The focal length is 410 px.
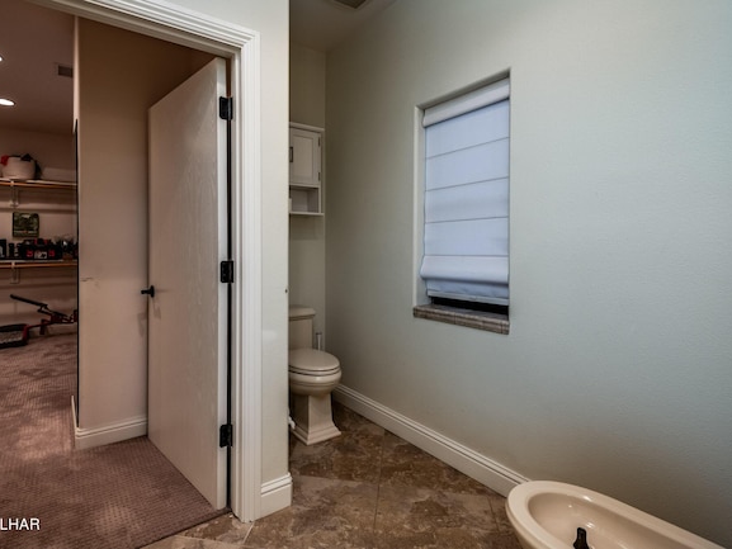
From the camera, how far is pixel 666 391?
1.46 m

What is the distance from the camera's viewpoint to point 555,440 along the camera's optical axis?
1.78 m

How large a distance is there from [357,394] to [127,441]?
1495 millimetres

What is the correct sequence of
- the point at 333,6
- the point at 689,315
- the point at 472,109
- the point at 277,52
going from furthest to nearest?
the point at 333,6 > the point at 472,109 > the point at 277,52 > the point at 689,315

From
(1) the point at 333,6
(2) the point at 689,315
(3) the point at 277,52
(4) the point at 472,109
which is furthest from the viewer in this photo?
(1) the point at 333,6

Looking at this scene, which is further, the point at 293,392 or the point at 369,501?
the point at 293,392

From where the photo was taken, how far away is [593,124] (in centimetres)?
164

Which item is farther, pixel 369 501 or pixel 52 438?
pixel 52 438

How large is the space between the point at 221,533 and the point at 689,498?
1.73 meters

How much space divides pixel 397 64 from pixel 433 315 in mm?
1568

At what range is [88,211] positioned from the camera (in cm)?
234

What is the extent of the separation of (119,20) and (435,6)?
1636 mm

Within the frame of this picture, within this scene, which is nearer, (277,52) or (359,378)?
(277,52)

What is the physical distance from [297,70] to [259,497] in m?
2.87

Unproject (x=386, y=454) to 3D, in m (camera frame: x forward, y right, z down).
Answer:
(2.35, 0.11, 1.03)

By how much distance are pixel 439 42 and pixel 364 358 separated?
202 cm

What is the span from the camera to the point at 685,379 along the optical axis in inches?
55.9

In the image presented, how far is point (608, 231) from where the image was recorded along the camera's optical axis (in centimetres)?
160

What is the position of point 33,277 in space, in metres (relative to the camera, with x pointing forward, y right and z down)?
(5.35, -4.47, 0.03)

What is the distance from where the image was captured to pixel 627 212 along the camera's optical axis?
1.55 m

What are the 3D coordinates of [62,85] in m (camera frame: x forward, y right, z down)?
(3.79, -2.88, -1.79)

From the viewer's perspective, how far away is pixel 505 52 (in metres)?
1.94

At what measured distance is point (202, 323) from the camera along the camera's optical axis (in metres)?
1.90
